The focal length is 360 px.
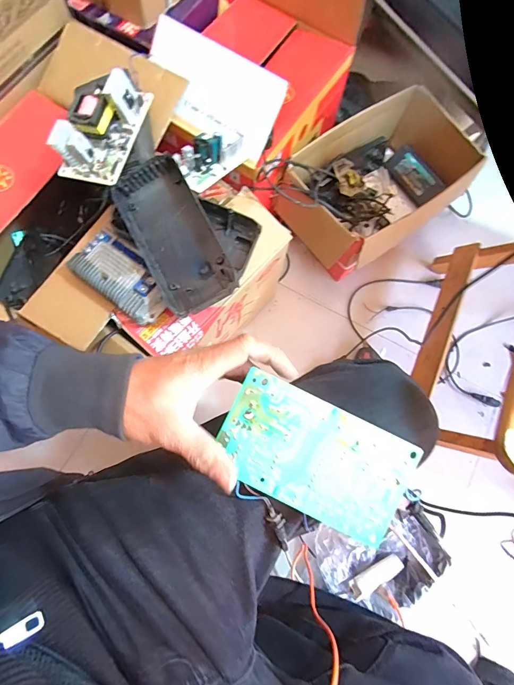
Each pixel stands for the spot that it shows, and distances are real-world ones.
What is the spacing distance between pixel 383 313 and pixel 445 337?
0.541ft

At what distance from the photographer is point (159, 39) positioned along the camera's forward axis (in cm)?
65.7

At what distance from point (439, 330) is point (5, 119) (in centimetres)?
94.6

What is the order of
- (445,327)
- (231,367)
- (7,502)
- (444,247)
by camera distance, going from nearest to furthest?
(231,367)
(7,502)
(445,327)
(444,247)

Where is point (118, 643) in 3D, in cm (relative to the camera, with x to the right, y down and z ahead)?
(-11.3, 24.6, 29.6)

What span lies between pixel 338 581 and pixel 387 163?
3.168 feet

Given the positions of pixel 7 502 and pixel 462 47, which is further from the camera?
pixel 462 47

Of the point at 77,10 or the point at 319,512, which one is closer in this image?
the point at 319,512

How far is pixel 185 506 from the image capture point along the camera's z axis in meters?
0.327

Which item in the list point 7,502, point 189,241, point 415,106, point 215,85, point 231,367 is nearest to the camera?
point 231,367

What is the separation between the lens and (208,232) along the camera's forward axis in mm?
517

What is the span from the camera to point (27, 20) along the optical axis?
639 mm

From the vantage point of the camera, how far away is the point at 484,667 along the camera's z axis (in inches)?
27.05

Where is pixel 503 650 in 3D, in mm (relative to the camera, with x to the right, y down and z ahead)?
(464, 580, 685)

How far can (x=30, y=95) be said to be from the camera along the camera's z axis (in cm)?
68.8

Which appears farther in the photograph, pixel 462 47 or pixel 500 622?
pixel 462 47

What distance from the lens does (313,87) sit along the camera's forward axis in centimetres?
75.3

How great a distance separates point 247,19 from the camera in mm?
788

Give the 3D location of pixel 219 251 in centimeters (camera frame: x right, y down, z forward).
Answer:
(-5.3, -12.9, 51.6)

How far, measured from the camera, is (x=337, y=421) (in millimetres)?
303

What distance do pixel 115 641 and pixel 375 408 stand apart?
0.296m

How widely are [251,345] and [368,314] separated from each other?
2.274 ft

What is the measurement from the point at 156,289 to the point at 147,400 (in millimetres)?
292
